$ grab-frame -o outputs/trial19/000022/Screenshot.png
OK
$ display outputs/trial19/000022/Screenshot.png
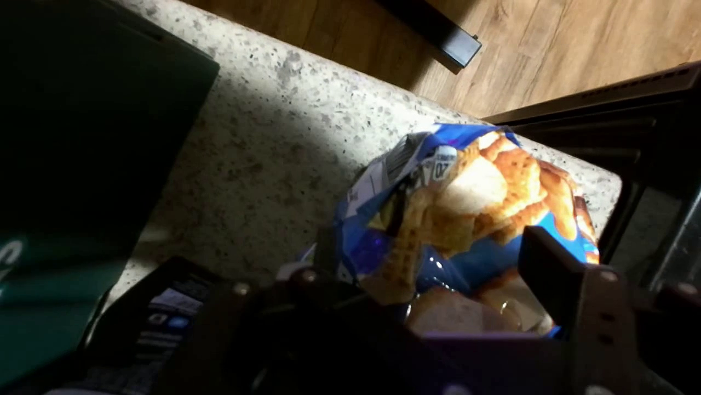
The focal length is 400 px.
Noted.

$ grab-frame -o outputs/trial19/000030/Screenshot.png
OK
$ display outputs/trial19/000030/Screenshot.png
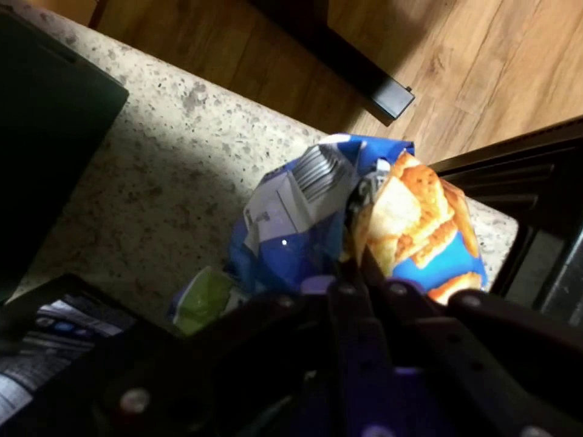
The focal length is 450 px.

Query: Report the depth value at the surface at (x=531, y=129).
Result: Close to 1.171m.
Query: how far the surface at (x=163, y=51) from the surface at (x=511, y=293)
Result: My estimate is 1.089m.
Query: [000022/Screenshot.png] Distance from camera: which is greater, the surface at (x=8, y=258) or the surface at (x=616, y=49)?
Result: The surface at (x=616, y=49) is further away.
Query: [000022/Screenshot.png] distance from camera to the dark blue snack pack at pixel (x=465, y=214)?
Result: Roughly 0.181m from the viewpoint.
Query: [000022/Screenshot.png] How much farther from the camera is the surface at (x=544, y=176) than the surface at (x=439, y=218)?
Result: Looks like 0.035m.
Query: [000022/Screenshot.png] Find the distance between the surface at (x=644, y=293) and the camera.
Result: Depth: 0.119m.
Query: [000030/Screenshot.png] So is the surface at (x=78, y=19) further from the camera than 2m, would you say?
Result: nope
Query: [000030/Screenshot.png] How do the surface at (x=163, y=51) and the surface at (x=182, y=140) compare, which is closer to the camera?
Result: The nearer one is the surface at (x=182, y=140).
